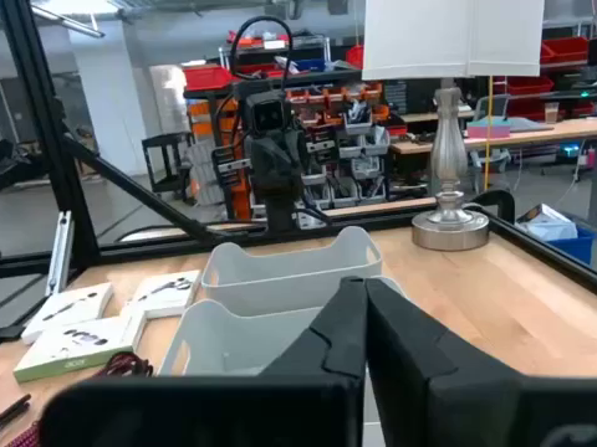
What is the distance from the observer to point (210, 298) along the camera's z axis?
41.4 cm

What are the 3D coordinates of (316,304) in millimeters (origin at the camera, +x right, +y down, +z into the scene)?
(19, 85, 420)

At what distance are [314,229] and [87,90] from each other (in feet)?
15.884

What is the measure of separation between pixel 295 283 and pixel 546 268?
1.159 ft

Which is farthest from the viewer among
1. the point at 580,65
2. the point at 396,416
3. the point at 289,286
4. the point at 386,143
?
the point at 580,65

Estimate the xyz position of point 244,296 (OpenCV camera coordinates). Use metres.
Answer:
(-0.054, 0.074, 0.412)

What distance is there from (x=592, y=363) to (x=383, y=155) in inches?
78.36

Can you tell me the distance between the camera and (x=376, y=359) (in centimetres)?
8.5

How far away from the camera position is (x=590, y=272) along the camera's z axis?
1.527ft

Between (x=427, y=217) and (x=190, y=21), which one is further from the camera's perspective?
(x=190, y=21)

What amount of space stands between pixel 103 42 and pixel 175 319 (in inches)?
198.33

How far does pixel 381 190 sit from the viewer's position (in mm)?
2302

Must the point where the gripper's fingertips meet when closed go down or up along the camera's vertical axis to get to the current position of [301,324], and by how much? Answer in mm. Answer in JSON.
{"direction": "down", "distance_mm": 80}

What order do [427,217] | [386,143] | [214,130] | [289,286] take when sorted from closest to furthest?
1. [289,286]
2. [427,217]
3. [386,143]
4. [214,130]

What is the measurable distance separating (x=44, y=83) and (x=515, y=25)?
0.693 meters

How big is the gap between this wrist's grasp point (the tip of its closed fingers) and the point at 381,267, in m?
0.328

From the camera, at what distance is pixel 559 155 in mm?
3725

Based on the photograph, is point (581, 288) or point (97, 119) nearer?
point (581, 288)

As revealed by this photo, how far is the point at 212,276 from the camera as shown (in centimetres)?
47.1

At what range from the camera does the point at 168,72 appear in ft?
15.478

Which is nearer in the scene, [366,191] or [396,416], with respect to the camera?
[396,416]

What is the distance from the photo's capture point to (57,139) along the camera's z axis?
0.680 m

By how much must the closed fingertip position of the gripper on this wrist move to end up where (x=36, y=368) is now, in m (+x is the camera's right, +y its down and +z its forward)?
(-0.290, 0.132, 0.325)

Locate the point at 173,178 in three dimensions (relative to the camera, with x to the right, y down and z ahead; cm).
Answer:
(-118.9, -43.3, 392.5)

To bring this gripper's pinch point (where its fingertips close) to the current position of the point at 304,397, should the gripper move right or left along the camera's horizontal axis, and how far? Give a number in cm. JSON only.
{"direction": "left", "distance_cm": 1.7}

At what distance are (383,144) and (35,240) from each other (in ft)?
9.505

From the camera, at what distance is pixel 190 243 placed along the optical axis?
754 millimetres
